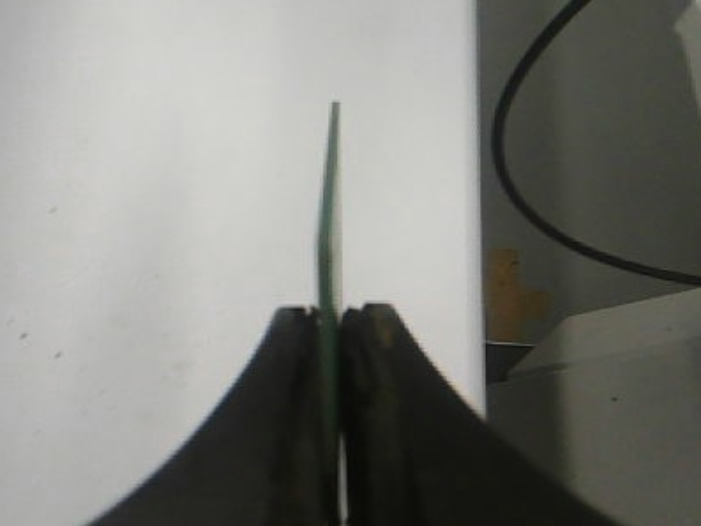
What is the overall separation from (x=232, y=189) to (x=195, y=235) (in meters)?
0.024

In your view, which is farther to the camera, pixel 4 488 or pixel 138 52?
pixel 138 52

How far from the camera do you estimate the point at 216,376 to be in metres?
0.312

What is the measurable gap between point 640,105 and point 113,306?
1.143 meters

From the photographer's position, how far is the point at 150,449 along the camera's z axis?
0.300 m

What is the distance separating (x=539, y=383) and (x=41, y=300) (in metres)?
0.596

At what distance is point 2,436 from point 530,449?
0.604 metres

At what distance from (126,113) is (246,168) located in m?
0.054

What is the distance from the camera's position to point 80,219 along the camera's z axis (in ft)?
1.066

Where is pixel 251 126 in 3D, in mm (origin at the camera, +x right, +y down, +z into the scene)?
(-41, -56, 351)

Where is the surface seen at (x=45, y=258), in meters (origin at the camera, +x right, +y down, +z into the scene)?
(-0.112, -0.002, 0.318)

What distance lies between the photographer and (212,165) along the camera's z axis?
0.342 metres

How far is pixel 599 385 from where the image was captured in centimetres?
73.9

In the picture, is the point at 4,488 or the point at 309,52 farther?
the point at 309,52

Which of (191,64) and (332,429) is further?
(191,64)

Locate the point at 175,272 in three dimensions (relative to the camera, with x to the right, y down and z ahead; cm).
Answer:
(-6.5, 0.4, 32.4)

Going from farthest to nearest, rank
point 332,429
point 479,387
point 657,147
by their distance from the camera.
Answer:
1. point 657,147
2. point 479,387
3. point 332,429

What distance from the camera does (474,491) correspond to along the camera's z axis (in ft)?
0.249

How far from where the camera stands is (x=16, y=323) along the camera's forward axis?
0.308 m

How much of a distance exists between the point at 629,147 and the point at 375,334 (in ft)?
4.062

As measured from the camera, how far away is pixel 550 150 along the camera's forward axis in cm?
125.5

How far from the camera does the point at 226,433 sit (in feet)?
0.291

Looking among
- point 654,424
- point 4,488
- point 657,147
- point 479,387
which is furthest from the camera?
point 657,147
